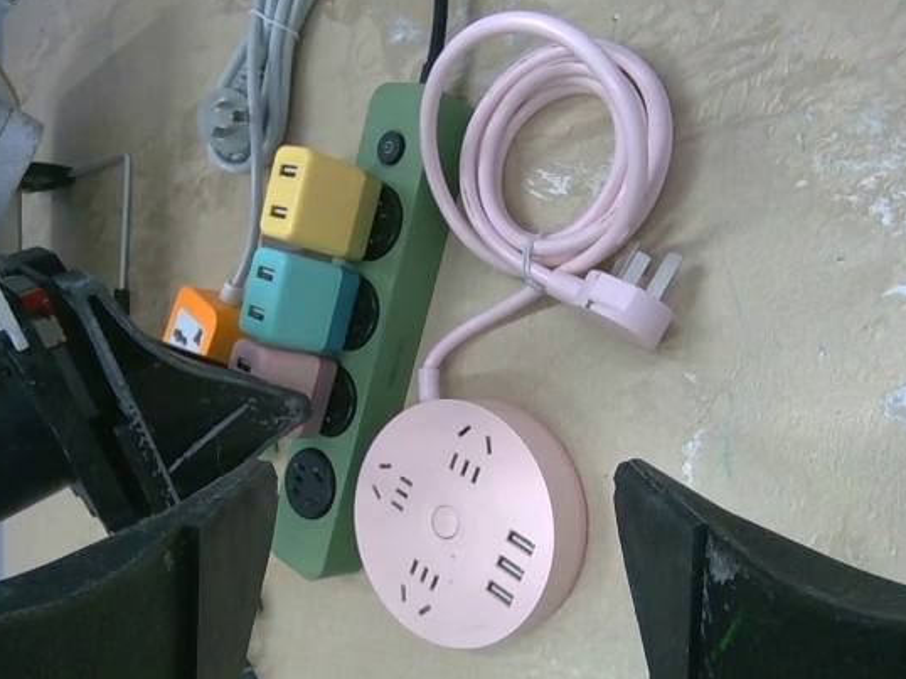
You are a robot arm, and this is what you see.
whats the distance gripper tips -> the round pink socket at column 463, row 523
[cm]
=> Approximately 13.8 cm.
